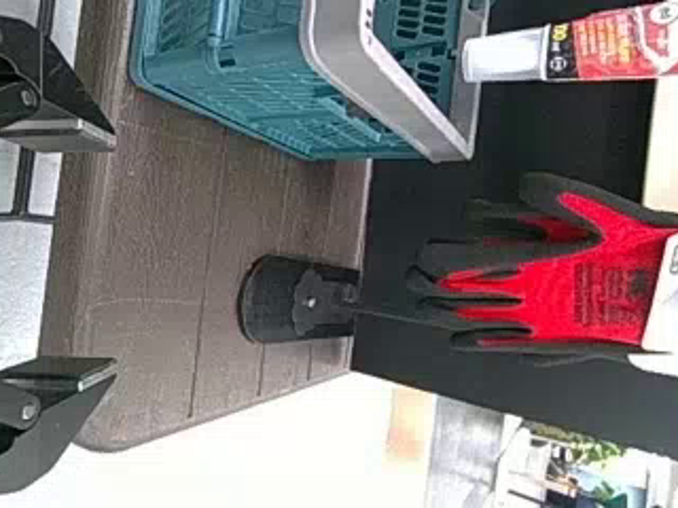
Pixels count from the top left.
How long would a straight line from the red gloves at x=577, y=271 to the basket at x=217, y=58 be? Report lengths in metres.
distance from the red gloves at x=577, y=271 to the basket at x=217, y=58 is roughly 0.236 metres

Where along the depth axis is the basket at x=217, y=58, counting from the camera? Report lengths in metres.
The basket at x=217, y=58 sits 0.196 metres from the camera.

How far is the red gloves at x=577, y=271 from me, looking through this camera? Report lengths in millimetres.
The camera sees the red gloves at x=577, y=271 at a depth of 286 millimetres.

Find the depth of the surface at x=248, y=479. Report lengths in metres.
The surface at x=248, y=479 sits 1.300 metres from the camera.

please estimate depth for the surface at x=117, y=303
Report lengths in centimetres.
The surface at x=117, y=303 is at a depth of 25.7 centimetres.

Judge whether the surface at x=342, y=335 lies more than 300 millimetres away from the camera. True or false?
True

